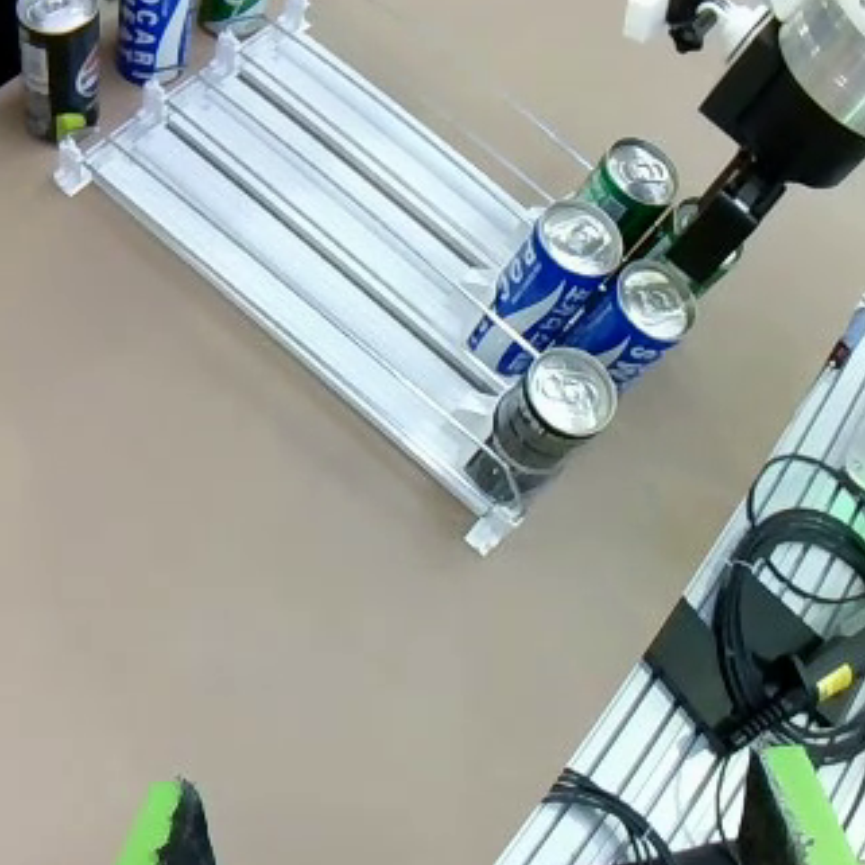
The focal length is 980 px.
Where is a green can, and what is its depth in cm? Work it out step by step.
Pixel: (631, 184)
Edges: (596, 164), (661, 217)
Apparent size = √((661 - 596)² + (217 - 164)²) = 84 px
Real size ≈ 5.1 cm
Distance from the camera = focal length × real size / apparent size = 980 × 5.1 / 84 = 59.5 cm
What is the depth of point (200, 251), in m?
0.614
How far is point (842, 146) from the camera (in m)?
0.455
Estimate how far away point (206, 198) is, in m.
0.630
